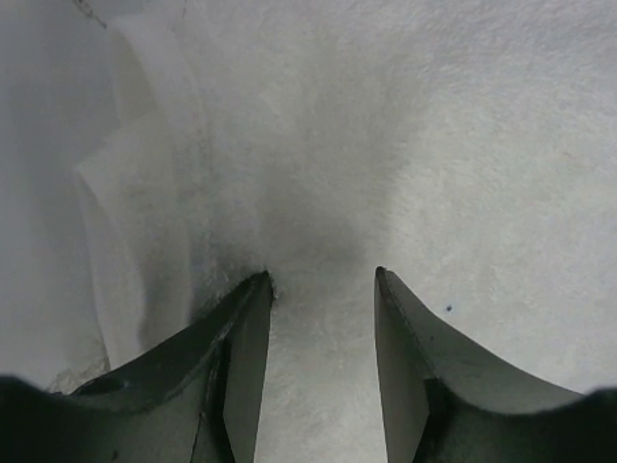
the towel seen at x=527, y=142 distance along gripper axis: 1.9 inches
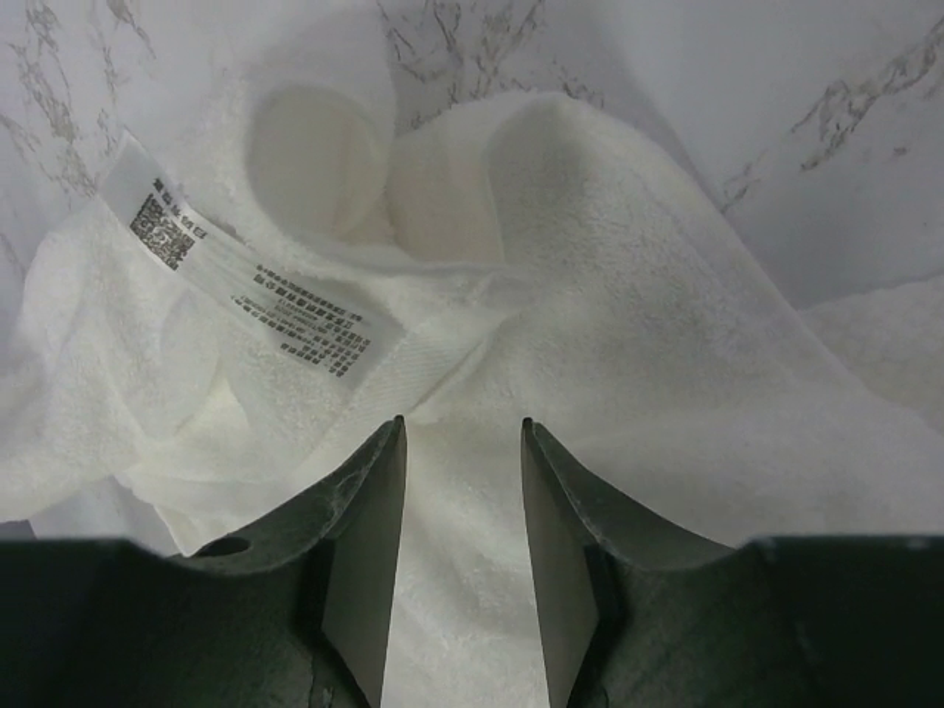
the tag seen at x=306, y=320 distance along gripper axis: 1.0 inches
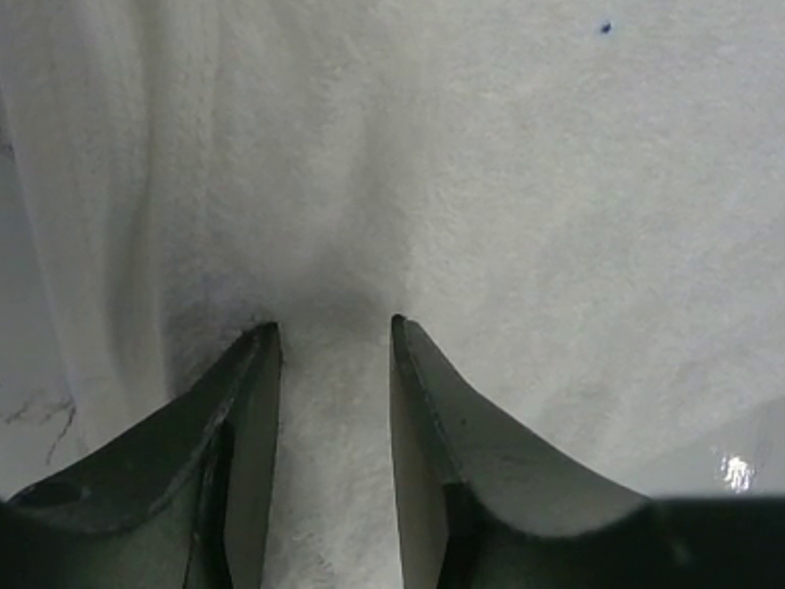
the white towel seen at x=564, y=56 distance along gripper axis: 2.3 inches
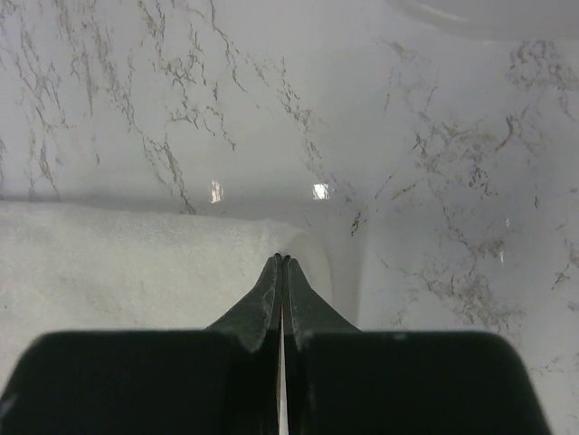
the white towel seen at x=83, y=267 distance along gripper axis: 2.5 inches
